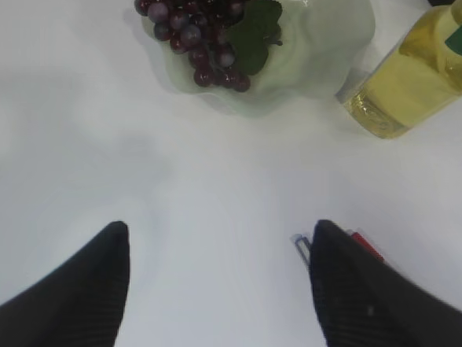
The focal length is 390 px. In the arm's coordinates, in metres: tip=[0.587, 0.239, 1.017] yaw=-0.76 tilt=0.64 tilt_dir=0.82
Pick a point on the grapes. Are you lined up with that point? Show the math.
Grapes: at (197, 17)
Where the gripper would land if lowered vertically: (217, 251)
Gap right in the image ≈ -0.020 m
Gap up in the image ≈ 0.208 m
Image right, in the arm's axes = (cos(yaw), sin(yaw)) = (cos(-0.76), sin(-0.76)) = (0.725, -0.689)
Image up, in the arm's axes = (-sin(yaw), cos(yaw)) = (0.689, 0.725)
Move = gap right × image right + gap up × image up = -0.020 × (0.725, -0.689) + 0.208 × (0.689, 0.725) = (0.129, 0.165) m
New position = tip + move = (0.587, 0.239) + (0.129, 0.165) = (0.716, 0.404) m
Length of the move = √(0.129² + 0.165²) = 0.209 m
Lined up (within 0.02 m)? 0.209 ≥ 0.02, so no
